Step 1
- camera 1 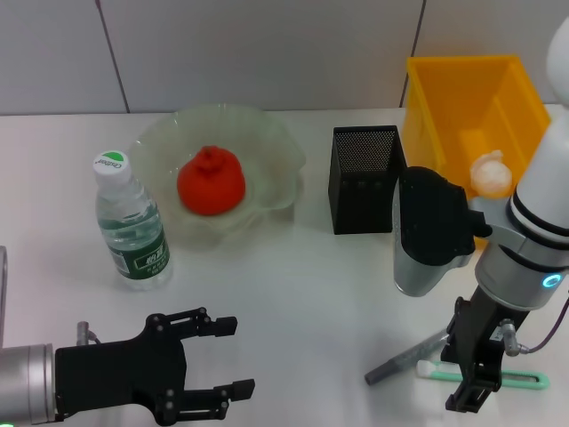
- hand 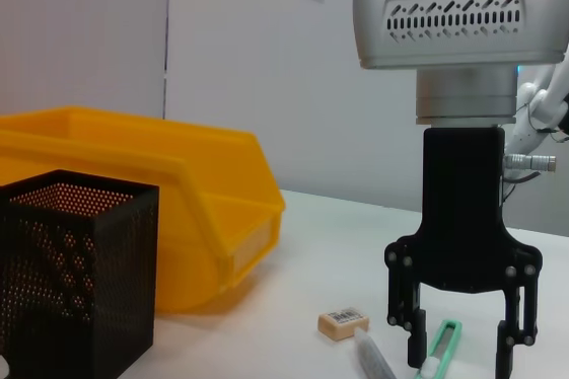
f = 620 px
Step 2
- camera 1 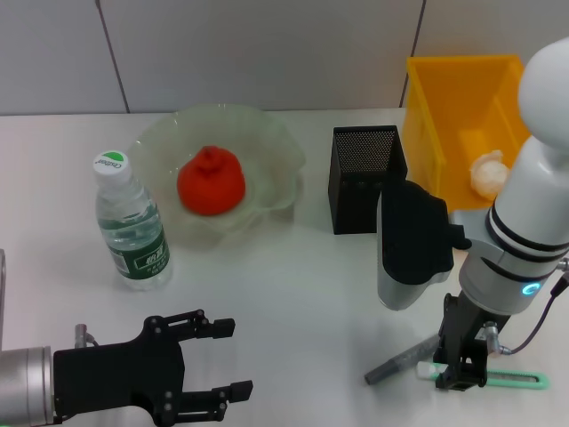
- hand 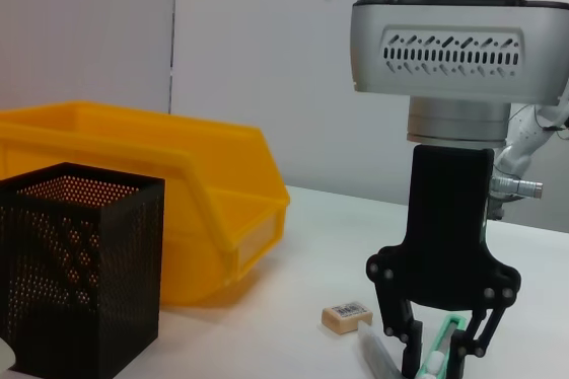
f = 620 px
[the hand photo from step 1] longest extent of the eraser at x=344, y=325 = 38 mm
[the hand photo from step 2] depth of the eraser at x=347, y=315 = 451 mm
